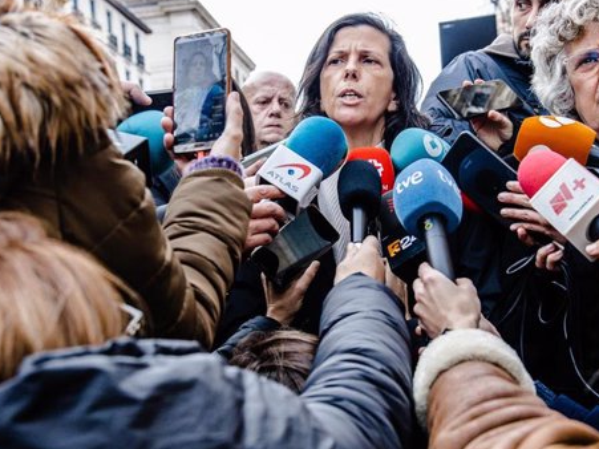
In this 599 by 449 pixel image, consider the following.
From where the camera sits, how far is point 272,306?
2.00 meters

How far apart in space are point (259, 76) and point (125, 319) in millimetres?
3441

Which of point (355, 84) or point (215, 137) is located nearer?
point (215, 137)

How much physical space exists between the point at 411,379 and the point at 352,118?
1.44 m

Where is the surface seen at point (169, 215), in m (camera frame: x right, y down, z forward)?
(-0.26, -0.02, 1.55)

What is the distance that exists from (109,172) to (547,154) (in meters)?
1.04

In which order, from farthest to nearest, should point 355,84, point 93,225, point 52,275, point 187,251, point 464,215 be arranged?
point 355,84
point 464,215
point 187,251
point 93,225
point 52,275

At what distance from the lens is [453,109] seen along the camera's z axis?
2.26m

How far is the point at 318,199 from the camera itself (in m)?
2.46

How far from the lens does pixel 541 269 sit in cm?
203

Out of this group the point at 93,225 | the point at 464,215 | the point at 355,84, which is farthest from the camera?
the point at 355,84

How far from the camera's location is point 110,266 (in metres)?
1.17

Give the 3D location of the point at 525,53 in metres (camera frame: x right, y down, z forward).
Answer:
(1.09, -0.82, 3.62)

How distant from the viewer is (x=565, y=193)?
1.63 m

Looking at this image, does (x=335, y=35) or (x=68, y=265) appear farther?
(x=335, y=35)

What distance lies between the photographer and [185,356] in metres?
0.89

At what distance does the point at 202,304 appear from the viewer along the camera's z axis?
1404 mm

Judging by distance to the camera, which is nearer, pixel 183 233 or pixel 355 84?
pixel 183 233

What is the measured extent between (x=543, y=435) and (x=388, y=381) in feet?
0.91

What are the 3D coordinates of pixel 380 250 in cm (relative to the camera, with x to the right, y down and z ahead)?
(21, 7, 192)

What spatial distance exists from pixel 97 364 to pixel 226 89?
1.32 metres

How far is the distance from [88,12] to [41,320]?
36397 mm

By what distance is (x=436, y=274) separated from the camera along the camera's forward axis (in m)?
1.63
